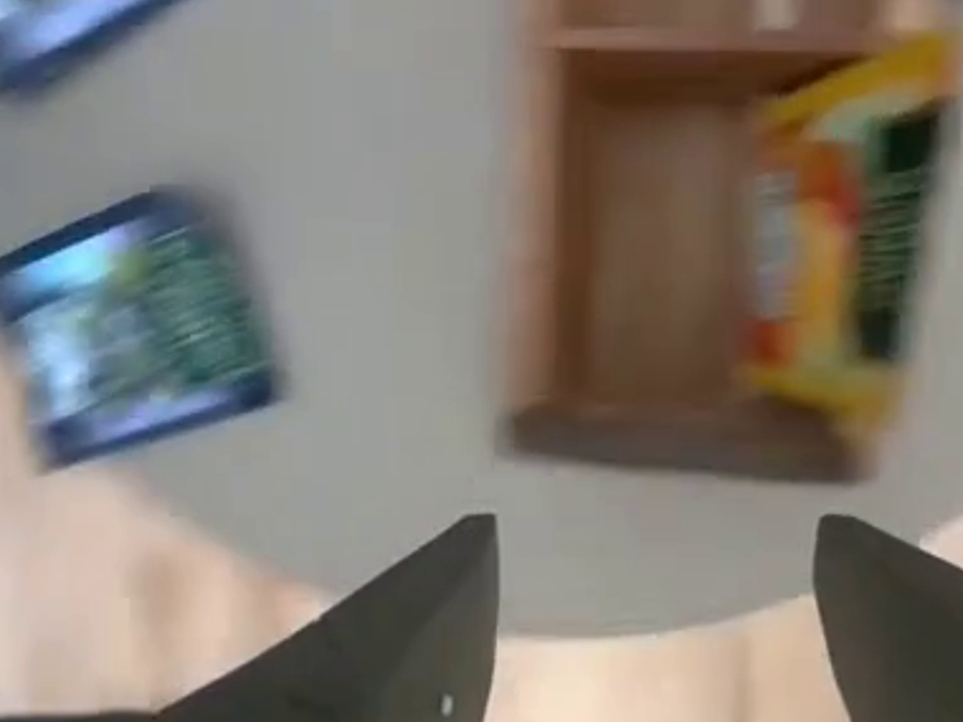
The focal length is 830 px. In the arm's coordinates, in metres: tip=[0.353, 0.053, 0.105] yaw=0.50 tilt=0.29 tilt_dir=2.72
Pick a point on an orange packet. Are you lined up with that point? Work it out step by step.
Orange packet: at (837, 216)
Where the gripper would land: (689, 475)
Gap right in the picture ~ 0.026 m
Gap up in the picture ~ 0.050 m
Picture right, in the arm's axes = (cos(yaw), sin(yaw)) = (cos(0.50), sin(0.50)) = (0.878, 0.479)
Picture up, in the arm's axes = (-sin(yaw), cos(yaw)) = (-0.479, 0.878)
Move = gap right * picture right + gap up * picture up = 0.026 * (0.878, 0.479) + 0.050 * (-0.479, 0.878) = (-0.001, 0.056) m
Goal = tip + move = (0.353, 0.053) + (-0.001, 0.056) = (0.352, 0.109) m
Length of the move = sqrt((-0.001)**2 + 0.056**2) = 0.056 m
Lined up (within 0.02 m)? 0.056 >= 0.02, so no
